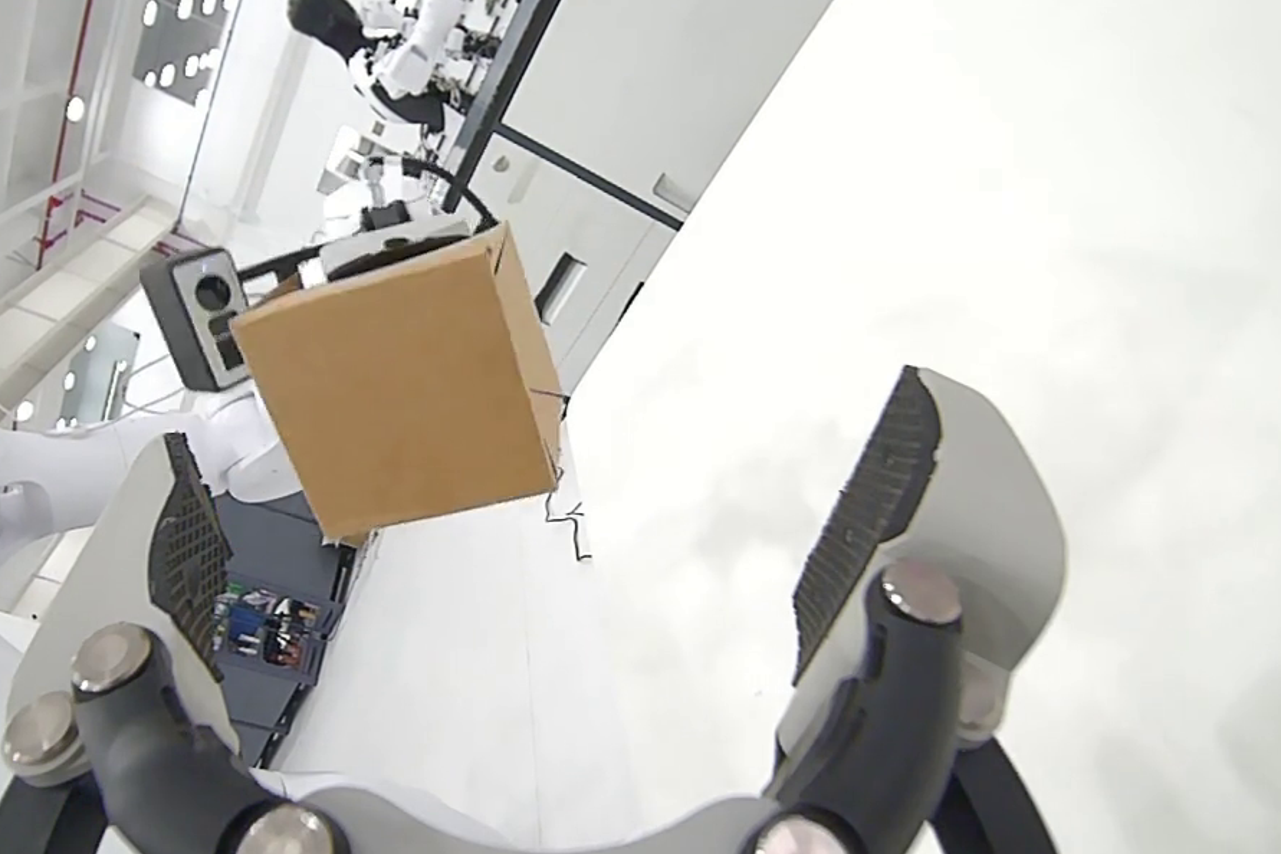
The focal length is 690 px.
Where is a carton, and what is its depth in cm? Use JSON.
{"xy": [396, 397], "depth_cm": 20.6}
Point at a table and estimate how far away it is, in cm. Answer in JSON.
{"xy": [1107, 167], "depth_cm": 31.9}
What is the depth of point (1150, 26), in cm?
31.9
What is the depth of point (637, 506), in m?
0.614
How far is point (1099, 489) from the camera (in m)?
0.273
